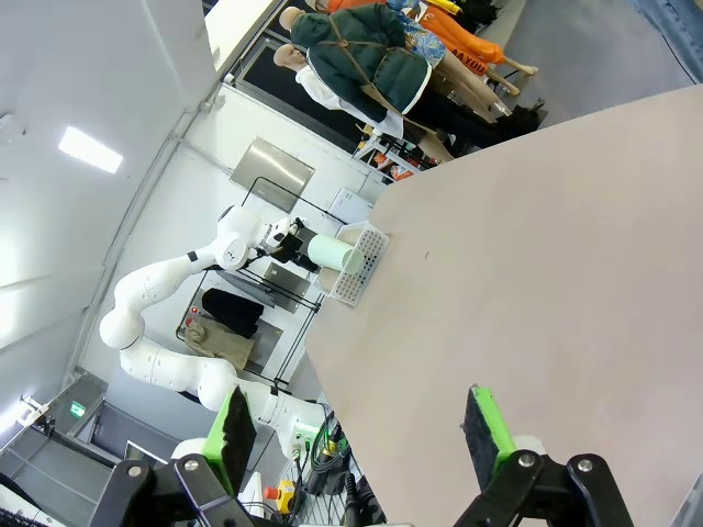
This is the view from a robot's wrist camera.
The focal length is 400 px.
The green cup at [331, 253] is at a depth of 1.0m.
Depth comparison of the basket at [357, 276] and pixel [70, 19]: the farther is pixel [70, 19].
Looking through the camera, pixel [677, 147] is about 0.3m away.
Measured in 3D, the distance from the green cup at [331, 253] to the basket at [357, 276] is 0.1m.
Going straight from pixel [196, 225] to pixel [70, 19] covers 2.7m.
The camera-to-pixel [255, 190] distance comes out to 4.0m.
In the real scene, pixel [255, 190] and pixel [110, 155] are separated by 1.7m, point to point.
